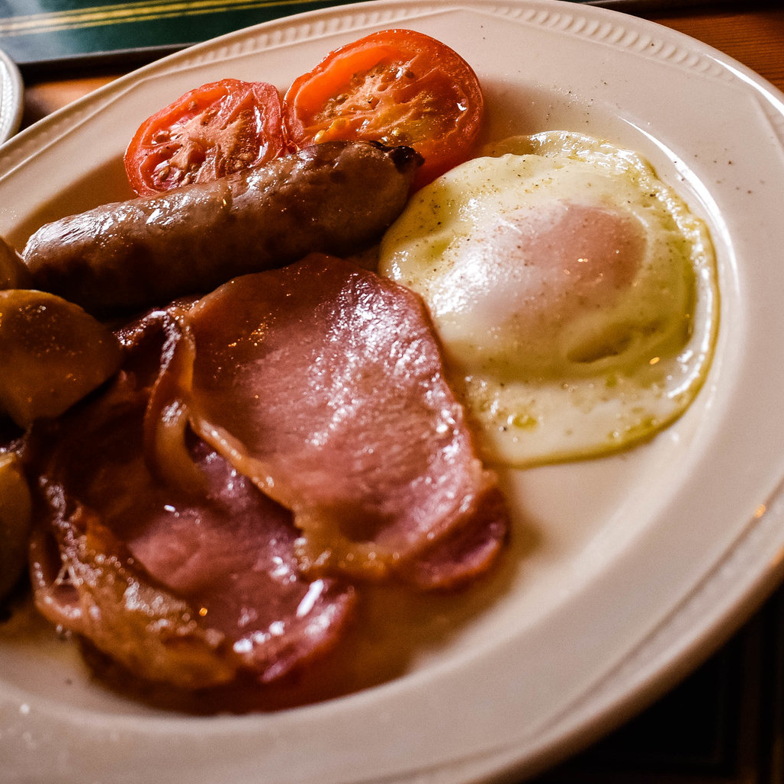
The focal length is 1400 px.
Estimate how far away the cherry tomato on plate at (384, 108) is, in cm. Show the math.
Edge pixels: (285, 109), (484, 109)
Real size ≈ 6.2 cm
Apparent size = 484 - 285 = 199 px
Distance = focal length · real size / apparent size = 1400 · 6.2 / 199 = 43.6 cm
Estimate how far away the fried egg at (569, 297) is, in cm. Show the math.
Edge pixels: (486, 145), (653, 433)
Real size ≈ 8.7 cm
Apparent size = √((653 - 486)² + (433 - 145)²) = 333 px
Distance = focal length · real size / apparent size = 1400 · 8.7 / 333 = 36.6 cm
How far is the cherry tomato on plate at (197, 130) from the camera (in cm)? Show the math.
Edge pixels: (125, 152), (284, 112)
Real size ≈ 5.2 cm
Apparent size = √((284 - 125)² + (152 - 112)²) = 164 px
Distance = focal length · real size / apparent size = 1400 · 5.2 / 164 = 44.4 cm
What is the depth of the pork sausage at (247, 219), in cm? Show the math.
Edge pixels: (31, 282), (416, 170)
Real size ≈ 11.3 cm
Apparent size = √((416 - 31)² + (282 - 170)²) = 401 px
Distance = focal length · real size / apparent size = 1400 · 11.3 / 401 = 39.5 cm
